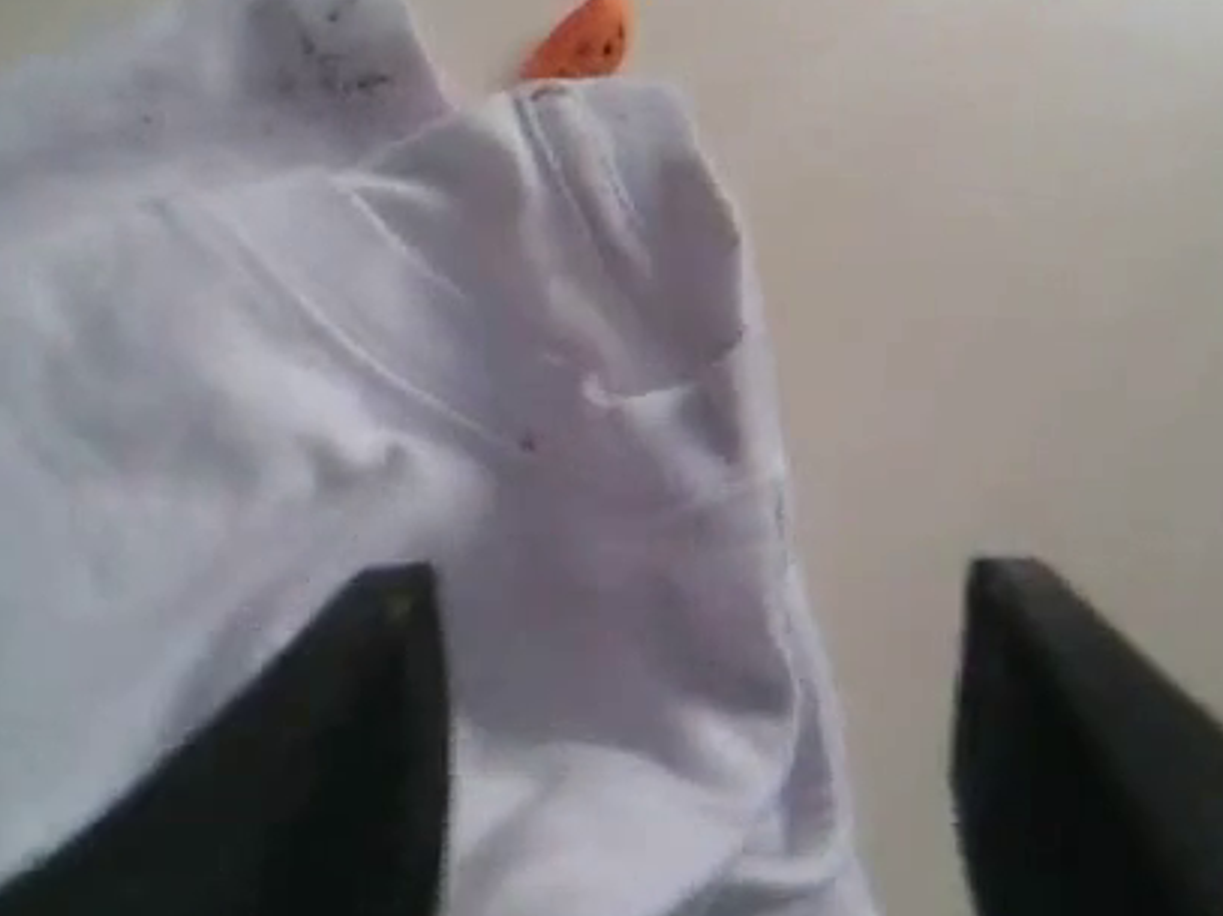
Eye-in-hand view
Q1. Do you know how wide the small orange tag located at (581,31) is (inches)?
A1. 0.6 in

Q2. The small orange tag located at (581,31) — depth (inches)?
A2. 11.5 in

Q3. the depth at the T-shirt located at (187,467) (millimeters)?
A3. 236 mm

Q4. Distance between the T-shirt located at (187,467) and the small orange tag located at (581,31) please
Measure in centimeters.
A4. 11.3 cm

